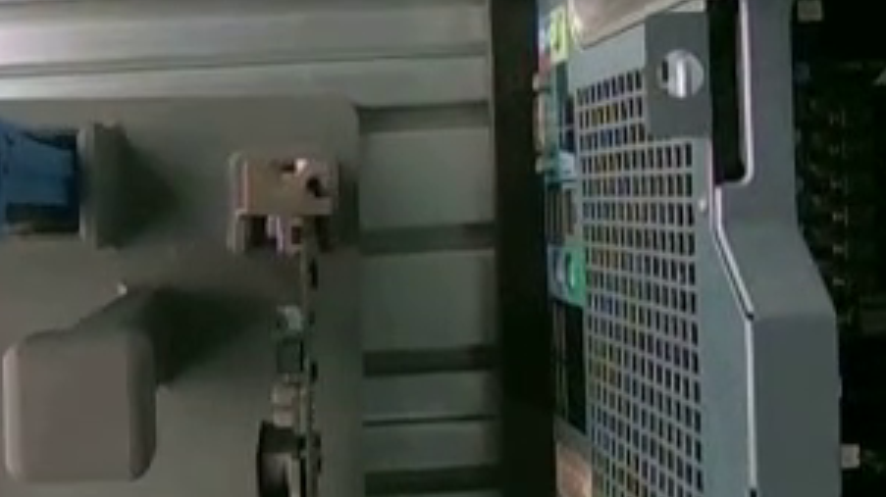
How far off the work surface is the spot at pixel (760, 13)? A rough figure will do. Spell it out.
one hundred fifty-three millimetres
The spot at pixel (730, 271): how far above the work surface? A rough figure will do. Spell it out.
one hundred fifty-nine millimetres
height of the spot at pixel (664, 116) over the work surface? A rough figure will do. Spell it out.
one hundred fifty-three millimetres
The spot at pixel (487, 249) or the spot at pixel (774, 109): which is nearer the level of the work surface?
the spot at pixel (487, 249)
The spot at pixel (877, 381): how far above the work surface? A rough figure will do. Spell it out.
twenty-one millimetres
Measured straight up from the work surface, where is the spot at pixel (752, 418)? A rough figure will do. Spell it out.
one hundred sixty-eight millimetres
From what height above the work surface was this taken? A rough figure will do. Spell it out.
three hundred seventy-eight millimetres
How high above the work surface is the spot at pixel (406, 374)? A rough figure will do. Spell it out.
zero millimetres
